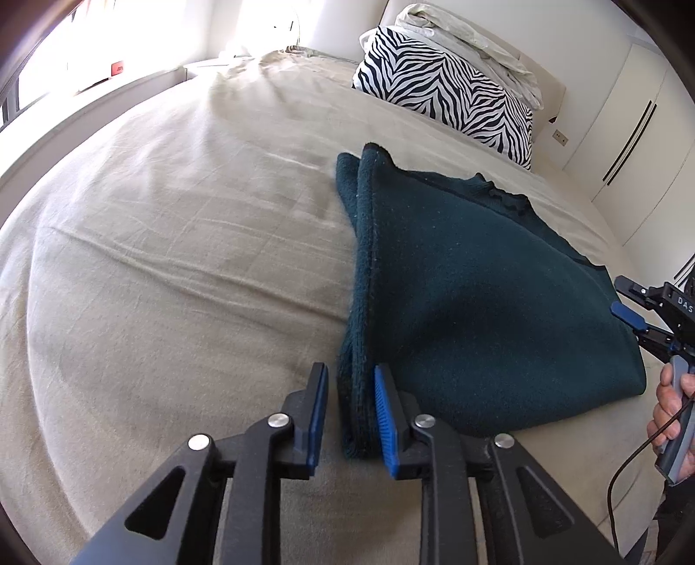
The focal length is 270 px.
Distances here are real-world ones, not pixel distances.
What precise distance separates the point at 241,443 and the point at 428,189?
0.767 ft

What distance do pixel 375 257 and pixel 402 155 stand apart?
22.9cm

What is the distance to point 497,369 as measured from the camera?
0.460 feet

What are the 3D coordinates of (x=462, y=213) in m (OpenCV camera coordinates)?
(0.106, -0.077, 0.219)

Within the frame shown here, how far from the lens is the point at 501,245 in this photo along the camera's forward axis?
0.693ft

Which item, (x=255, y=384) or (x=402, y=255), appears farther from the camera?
(x=402, y=255)

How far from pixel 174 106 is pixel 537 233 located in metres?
0.562

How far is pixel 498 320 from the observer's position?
0.525 ft

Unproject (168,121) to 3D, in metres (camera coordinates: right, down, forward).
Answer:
(-0.225, -0.223, 0.227)

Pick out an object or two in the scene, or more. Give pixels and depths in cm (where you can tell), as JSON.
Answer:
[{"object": "zebra-print pillow", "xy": [447, 95], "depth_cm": 53.3}, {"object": "crumpled white duvet", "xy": [469, 39]}, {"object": "dark teal knit garment", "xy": [469, 296], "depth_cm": 16.1}, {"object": "beige bed sheet", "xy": [173, 260], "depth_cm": 12.7}]

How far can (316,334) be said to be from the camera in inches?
5.08

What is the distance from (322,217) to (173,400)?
0.145 m

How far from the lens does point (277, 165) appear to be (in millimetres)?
205

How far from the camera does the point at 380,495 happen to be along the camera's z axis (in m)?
0.093

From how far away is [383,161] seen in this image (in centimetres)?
20.3

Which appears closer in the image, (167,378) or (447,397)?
(167,378)

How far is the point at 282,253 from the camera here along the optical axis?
0.151 metres
